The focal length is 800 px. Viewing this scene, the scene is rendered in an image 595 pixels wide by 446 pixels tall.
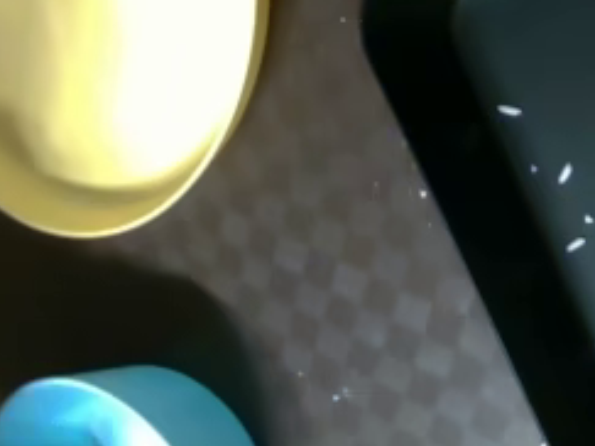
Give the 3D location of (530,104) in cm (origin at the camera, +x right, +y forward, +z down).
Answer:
(7.0, 23.1, -3.5)

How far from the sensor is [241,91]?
10.62 inches

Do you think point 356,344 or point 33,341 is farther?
point 33,341

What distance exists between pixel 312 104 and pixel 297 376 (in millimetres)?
101

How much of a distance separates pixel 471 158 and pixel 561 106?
31mm

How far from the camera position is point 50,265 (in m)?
0.361

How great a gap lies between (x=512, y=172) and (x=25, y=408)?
8.43 inches

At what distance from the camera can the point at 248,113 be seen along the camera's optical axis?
0.286 metres

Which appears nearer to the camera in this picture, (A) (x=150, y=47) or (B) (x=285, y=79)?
(B) (x=285, y=79)

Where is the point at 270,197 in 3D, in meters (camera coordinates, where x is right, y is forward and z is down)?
(-0.008, 0.288, -0.009)

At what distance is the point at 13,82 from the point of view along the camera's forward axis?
1.132 ft

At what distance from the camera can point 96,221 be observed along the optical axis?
12.56 inches

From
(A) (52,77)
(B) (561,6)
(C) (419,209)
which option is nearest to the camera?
(B) (561,6)

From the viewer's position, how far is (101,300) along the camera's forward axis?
34.7 centimetres

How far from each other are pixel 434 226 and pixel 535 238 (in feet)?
0.111

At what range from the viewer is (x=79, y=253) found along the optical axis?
1.144 feet

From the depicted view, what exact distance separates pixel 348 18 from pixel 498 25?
0.165ft

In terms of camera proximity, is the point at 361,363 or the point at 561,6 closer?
the point at 561,6

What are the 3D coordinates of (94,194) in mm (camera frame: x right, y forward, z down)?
(-78, 330, -11)

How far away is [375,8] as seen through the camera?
0.695 ft

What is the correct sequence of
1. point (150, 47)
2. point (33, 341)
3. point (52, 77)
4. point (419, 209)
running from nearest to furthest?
1. point (419, 209)
2. point (150, 47)
3. point (52, 77)
4. point (33, 341)

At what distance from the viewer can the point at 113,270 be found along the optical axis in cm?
34.0

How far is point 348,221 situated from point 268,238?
0.035 m
